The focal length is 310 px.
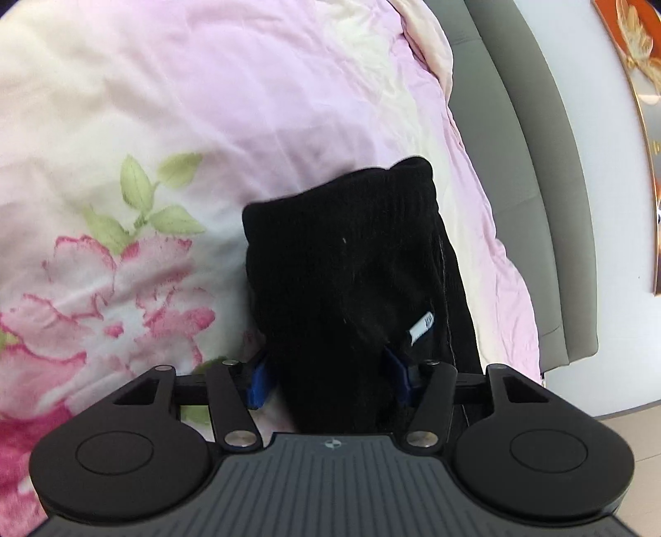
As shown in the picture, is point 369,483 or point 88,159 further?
point 88,159

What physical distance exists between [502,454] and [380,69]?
477mm

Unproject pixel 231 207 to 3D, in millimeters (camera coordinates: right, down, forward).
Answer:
(-48, -32, 140)

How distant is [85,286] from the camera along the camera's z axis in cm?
7.9

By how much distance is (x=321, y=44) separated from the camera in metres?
0.251

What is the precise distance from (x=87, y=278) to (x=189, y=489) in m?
0.079

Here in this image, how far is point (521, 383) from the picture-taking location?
0.074 m

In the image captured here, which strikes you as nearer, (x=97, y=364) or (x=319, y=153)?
(x=97, y=364)

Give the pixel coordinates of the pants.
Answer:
(351, 264)

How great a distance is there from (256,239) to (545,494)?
0.394 ft

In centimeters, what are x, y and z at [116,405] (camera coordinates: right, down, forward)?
(-5.6, 3.4, 6.0)

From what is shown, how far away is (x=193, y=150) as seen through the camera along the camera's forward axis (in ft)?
0.412

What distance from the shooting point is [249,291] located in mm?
139

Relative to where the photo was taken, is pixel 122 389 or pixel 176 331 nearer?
pixel 122 389

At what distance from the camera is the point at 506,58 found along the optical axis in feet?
2.506

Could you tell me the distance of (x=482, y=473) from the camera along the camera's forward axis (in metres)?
0.045

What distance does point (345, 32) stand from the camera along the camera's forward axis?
32.3cm

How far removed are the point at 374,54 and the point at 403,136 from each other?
155mm
